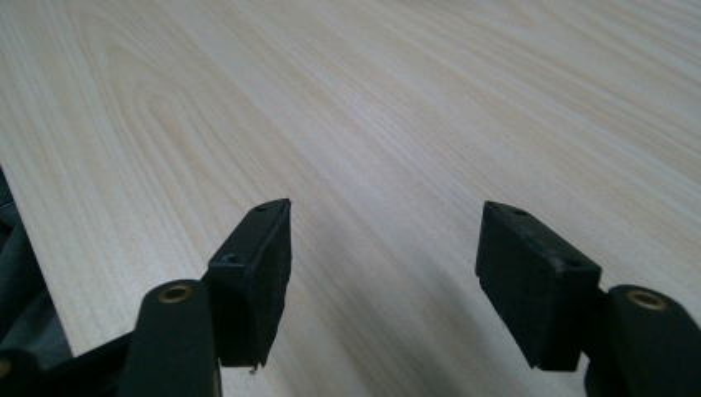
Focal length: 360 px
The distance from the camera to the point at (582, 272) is 6.3 cm.
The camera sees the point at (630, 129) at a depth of 14.6 cm.
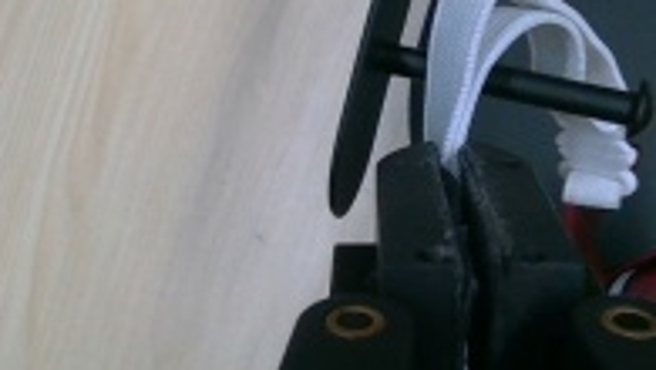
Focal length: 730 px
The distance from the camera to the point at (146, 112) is 33.9 cm.
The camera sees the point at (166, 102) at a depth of 33.6 cm.
